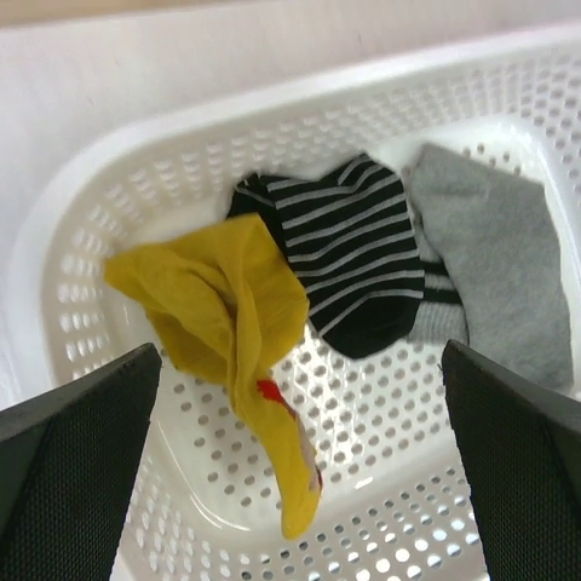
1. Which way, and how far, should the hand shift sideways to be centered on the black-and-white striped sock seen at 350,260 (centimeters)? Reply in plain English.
The lateral move that lines the hand up with the black-and-white striped sock seen at 350,260 is 2.8 cm to the right.
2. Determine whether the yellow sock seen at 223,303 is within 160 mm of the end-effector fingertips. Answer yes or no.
yes
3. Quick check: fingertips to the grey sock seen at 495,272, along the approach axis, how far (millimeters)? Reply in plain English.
Measured along the approach axis, the fingertips are short of the grey sock seen at 495,272 by 117 mm.
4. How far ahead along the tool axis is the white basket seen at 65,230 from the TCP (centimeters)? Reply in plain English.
Measured along the approach axis, the fingertips are short of the white basket seen at 65,230 by 4.6 cm.
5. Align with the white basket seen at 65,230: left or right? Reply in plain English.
Relative to the gripper, the white basket seen at 65,230 is on the left.
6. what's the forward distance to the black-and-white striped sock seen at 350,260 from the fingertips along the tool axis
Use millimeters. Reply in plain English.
Looking down the gripper's axis, the fingertips are behind the black-and-white striped sock seen at 350,260 by 99 mm.
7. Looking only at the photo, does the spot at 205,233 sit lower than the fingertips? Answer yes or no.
No.
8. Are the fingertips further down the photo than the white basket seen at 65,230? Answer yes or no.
Yes.
